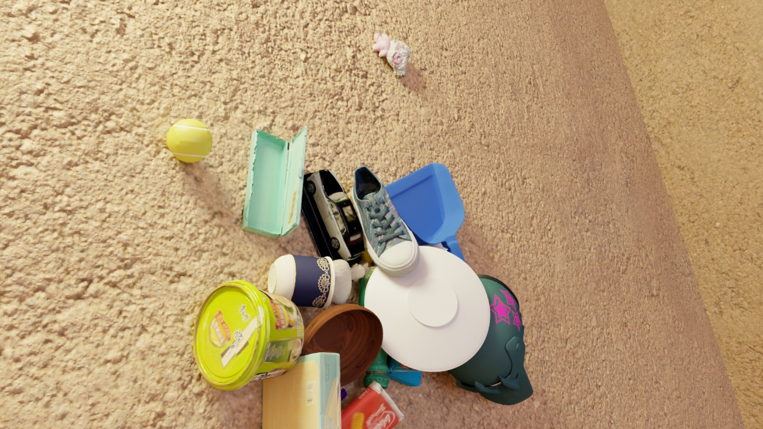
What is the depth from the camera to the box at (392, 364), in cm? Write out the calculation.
Opposite edges: (429, 244), (401, 384)
Real span across the view ≈ 26.7 cm
Span in the image = sqrt((429 - 401)^2 + (384 - 244)^2) = 143 px
Focal length ≈ 550 px
Depth = focal length * real span / span in the image = 550 * 26.7 / 143 = 102.7 cm
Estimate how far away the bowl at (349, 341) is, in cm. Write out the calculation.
Opposite edges: (382, 328), (340, 380)
Real span across the view ≈ 11.1 cm
Span in the image = sqrt((382 - 340)^2 + (380 - 328)^2) = 67 px
Depth = focal length * real span / span in the image = 550 * 11.1 / 67 = 91.1 cm
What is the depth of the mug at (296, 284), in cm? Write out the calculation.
Opposite edges: (268, 281), (334, 281)
Real span across the view ≈ 10.7 cm
Span in the image = 334 - 268 = 66 px
Depth = focal length * real span / span in the image = 550 * 10.7 / 66 = 89.2 cm
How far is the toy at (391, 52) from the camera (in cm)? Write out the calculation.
Opposite edges: (373, 35), (406, 70)
Real span across the view ≈ 11.4 cm
Span in the image = sqrt((406 - 373)^2 + (70 - 35)^2) = 48 px
Depth = focal length * real span / span in the image = 550 * 11.4 / 48 = 130.6 cm
